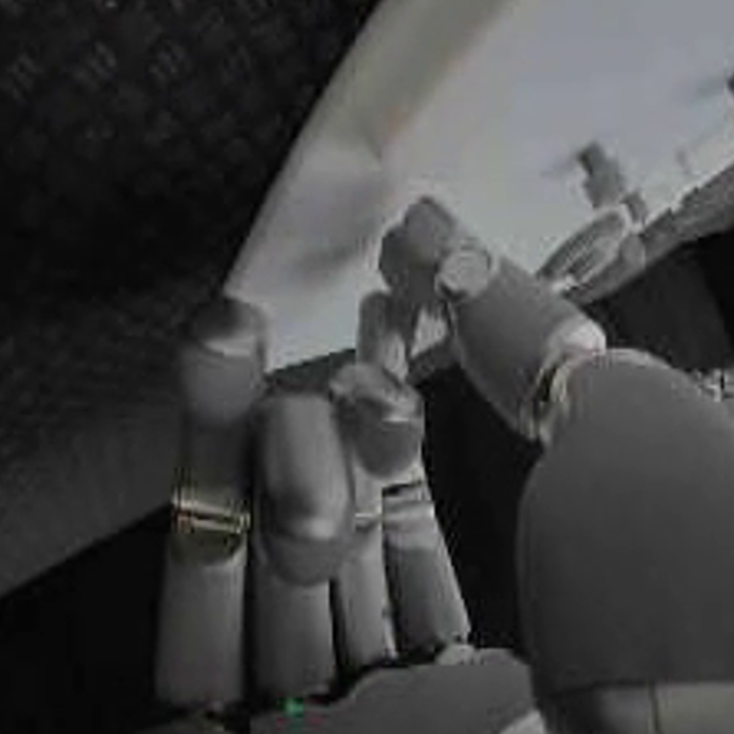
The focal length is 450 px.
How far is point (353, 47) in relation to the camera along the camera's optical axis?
3.02 inches

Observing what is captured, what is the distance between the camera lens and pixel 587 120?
0.327 ft

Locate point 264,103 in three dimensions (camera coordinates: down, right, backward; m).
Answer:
(-0.040, -0.021, -0.081)

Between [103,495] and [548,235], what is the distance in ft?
0.829

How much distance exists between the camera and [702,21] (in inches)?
2.90

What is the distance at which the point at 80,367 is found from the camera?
0.375ft

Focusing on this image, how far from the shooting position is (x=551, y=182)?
12.6cm

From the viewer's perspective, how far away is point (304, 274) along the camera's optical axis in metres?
0.133

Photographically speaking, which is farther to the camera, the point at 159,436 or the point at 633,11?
the point at 159,436

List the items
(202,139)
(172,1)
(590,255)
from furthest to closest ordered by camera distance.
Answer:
(590,255), (202,139), (172,1)

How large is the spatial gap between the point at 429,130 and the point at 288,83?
2.8cm

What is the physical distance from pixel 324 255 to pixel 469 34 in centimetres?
7.4

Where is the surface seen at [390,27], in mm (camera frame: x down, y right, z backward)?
(-47, 2, -70)

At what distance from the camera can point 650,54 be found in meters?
0.080

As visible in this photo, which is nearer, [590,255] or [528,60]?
[528,60]

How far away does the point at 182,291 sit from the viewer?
116mm

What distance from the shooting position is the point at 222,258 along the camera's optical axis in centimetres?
11.3

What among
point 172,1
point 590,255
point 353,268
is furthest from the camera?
point 590,255

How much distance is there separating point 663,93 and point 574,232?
0.478 ft

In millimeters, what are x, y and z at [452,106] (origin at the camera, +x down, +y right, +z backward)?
(-38, 14, -74)

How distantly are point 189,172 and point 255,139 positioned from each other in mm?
14

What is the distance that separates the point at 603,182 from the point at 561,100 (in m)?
0.034

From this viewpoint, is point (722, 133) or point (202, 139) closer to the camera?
point (202, 139)
